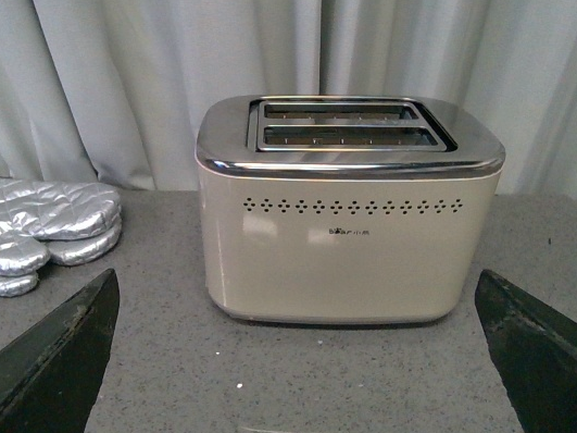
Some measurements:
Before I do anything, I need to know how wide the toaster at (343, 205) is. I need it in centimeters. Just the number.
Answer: 23.0
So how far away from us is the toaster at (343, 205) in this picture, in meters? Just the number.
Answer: 0.329
